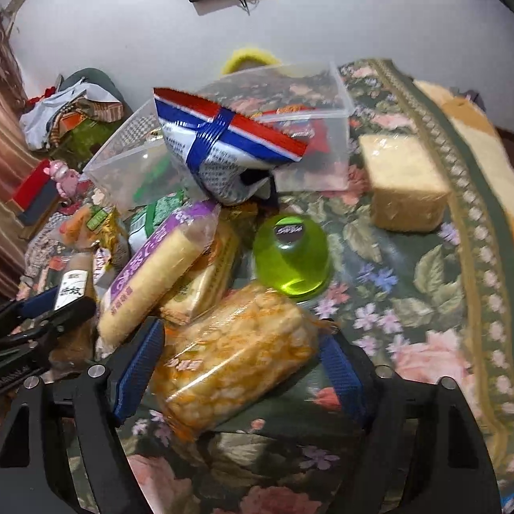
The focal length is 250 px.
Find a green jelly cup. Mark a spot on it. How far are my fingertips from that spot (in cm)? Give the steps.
Where the fingertips would meet: at (239, 328), depth ≈ 12.9 cm
Green jelly cup: at (290, 251), depth ≈ 12.2 cm
Ahead = object depth - fingertip depth = 12.2 - 12.9 = -0.7 cm
Right of the fingertips ≈ 2.6 cm
Down from the fingertips ≈ -4.1 cm
Total distance = sqrt(ahead^2 + right^2 + down^2) = sqrt((-0.7)^2 + 2.6^2 + (-4.1)^2) = 4.9 cm
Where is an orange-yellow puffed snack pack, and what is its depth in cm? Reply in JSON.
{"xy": [234, 354], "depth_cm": 9.0}
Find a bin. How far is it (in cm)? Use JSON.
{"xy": [308, 93], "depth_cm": 23.5}
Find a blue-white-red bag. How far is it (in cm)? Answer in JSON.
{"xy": [229, 144], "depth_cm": 11.6}
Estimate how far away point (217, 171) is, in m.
0.123
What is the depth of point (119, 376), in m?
0.068
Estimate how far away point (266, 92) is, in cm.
24.7
